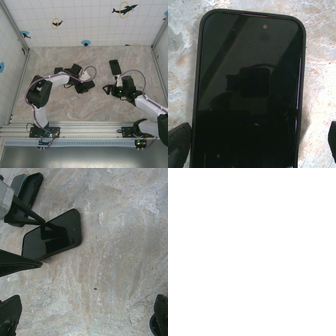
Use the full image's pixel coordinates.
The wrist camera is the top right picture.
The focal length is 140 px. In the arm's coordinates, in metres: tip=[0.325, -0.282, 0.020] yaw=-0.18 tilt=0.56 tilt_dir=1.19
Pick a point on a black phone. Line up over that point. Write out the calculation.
Black phone: at (248, 84)
Spot straight below the gripper: (259, 129)
Gap right in the picture ≈ -0.008 m
Gap up in the picture ≈ 0.031 m
Picture right, in the arm's axes = (cos(yaw), sin(yaw)) = (cos(-0.18), sin(-0.18)) = (0.984, -0.179)
Picture up, in the arm's axes = (-sin(yaw), cos(yaw)) = (0.179, 0.984)
Move = gap right * picture right + gap up * picture up = -0.008 * (0.984, -0.179) + 0.031 * (0.179, 0.984) = (-0.002, 0.032) m
Target = tip + move = (0.325, -0.282) + (-0.002, 0.032) = (0.323, -0.250) m
Distance to move = sqrt((-0.002)^2 + 0.032^2) = 0.032 m
Already lined up (within 0.02 m)? 0.032 >= 0.02, so no
